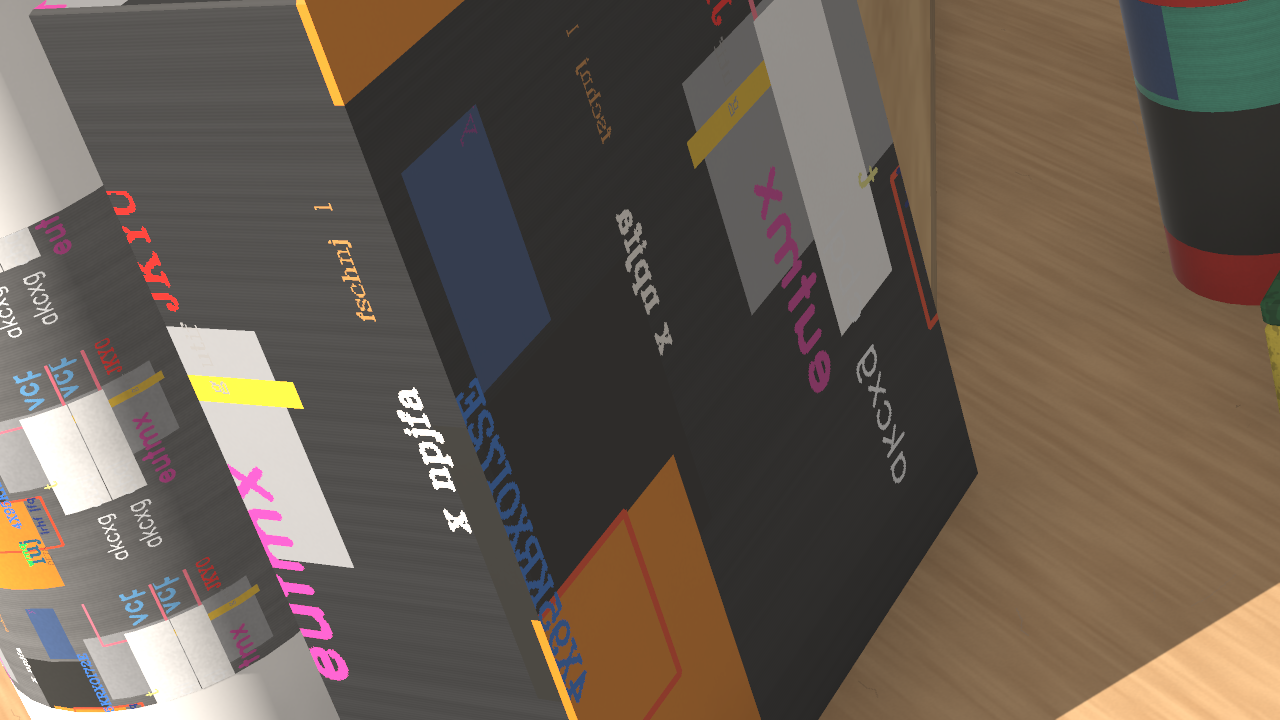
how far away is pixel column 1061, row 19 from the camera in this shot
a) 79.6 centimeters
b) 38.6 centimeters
a) 79.6 centimeters
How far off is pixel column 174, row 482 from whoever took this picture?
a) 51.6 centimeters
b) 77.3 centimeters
a) 51.6 centimeters
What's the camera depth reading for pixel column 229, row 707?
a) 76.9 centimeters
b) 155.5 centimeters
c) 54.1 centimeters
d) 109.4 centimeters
c) 54.1 centimeters
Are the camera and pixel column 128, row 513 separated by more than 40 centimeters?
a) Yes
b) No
a) Yes
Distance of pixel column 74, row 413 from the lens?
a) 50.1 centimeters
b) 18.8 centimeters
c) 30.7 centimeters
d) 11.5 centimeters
a) 50.1 centimeters
